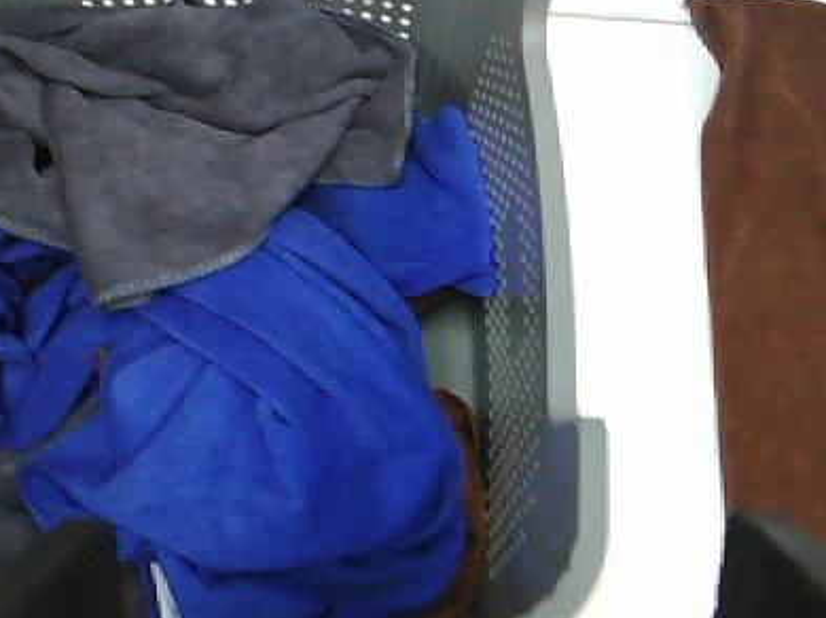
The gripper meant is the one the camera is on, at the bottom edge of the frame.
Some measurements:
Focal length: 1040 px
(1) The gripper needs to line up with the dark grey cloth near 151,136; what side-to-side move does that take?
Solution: 0.121 m left
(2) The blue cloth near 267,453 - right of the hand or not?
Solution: No
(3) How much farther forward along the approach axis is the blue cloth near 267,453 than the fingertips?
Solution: ~0.290 m
